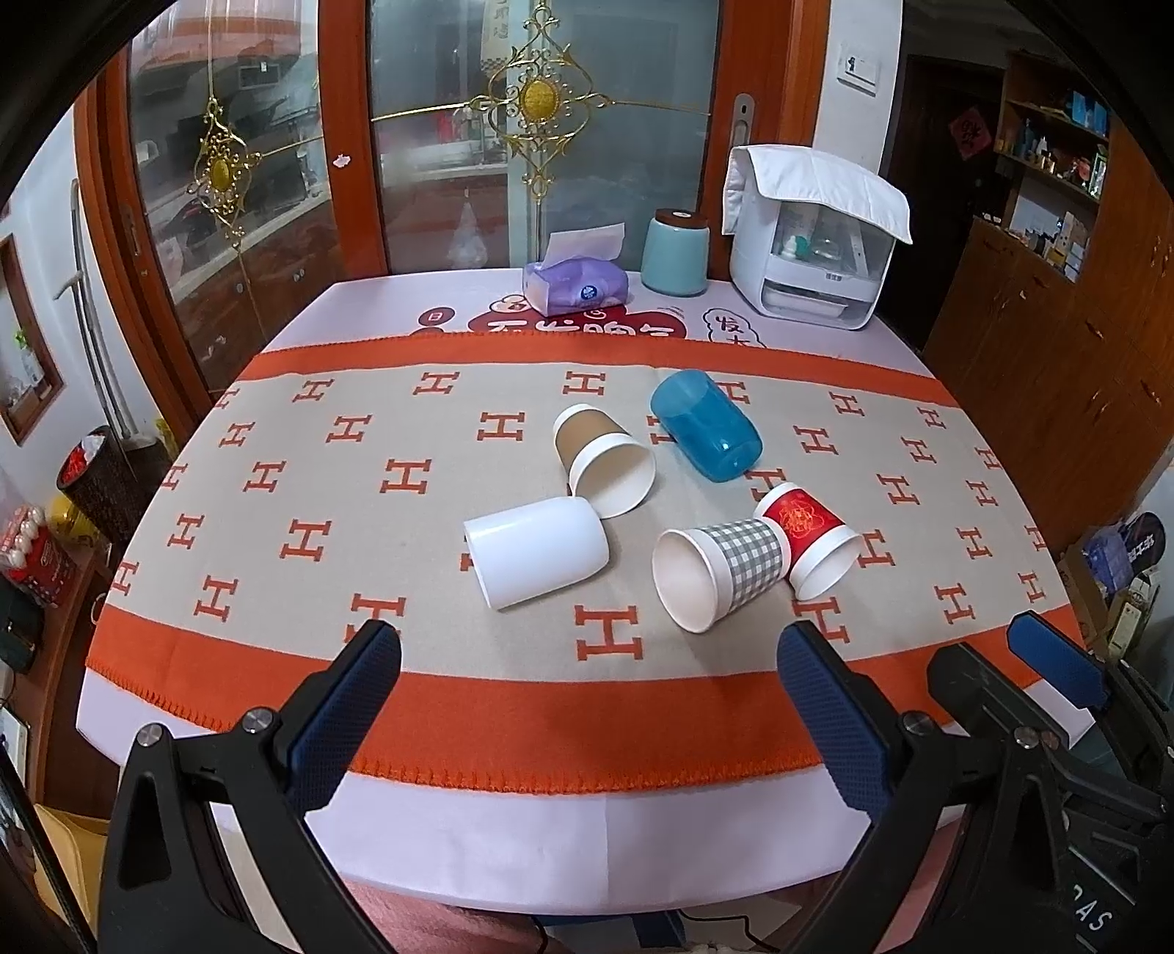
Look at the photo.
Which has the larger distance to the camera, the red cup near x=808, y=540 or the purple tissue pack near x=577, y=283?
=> The purple tissue pack.
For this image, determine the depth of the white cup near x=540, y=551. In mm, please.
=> 297 mm.
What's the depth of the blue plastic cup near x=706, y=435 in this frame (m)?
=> 0.394 m.
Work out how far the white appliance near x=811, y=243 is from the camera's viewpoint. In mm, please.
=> 568 mm.
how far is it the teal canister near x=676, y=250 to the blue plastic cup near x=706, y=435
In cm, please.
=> 40.9 cm.
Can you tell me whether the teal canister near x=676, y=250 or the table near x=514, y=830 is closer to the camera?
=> The table.
